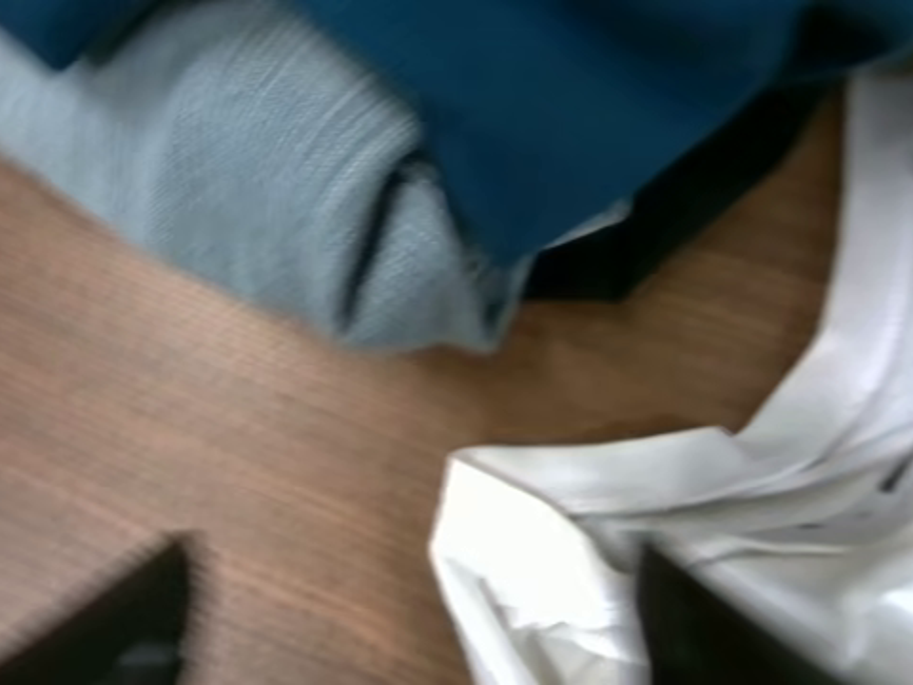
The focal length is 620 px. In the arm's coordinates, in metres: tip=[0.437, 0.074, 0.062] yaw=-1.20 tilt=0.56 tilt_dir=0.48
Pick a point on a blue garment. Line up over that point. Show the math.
Blue garment: at (565, 92)
Where the gripper would land: (432, 496)
Error right in the image ≈ 0.023 m
Error up in the image ≈ 0.069 m
Image right, in the arm's axes = (cos(yaw), sin(yaw)) = (cos(-1.20), sin(-1.20)) = (0.362, -0.932)
Image up, in the arm's axes = (-sin(yaw), cos(yaw)) = (0.932, 0.362)
Move = error right * image right + error up * image up = 0.023 * (0.362, -0.932) + 0.069 * (0.932, 0.362) = (0.073, 0.004) m
Goal = tip + move = (0.437, 0.074) + (0.073, 0.004) = (0.510, 0.078) m
Distance to move = sqrt(0.073^2 + 0.004^2) = 0.073 m
Already lined up (within 0.02 m)? 0.073 >= 0.02, so no
